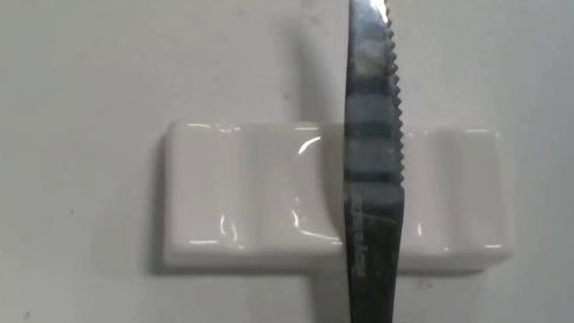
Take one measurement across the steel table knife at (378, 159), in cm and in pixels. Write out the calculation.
Physical span ≈ 1.6 cm
Endpoints: (344, 159), (403, 159)
Apparent span = 403 - 344 = 59 px
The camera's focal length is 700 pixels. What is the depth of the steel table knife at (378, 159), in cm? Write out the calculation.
Distance = focal length · physical span / apparent span = 700 · 1.6 / 59 = 19.0 cm
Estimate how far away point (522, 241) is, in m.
0.225
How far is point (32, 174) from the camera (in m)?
0.211
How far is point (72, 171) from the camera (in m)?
0.213
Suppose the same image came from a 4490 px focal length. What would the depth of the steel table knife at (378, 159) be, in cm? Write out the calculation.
Distance = focal length · physical span / apparent span = 4490 · 1.6 / 59 = 121.8 cm
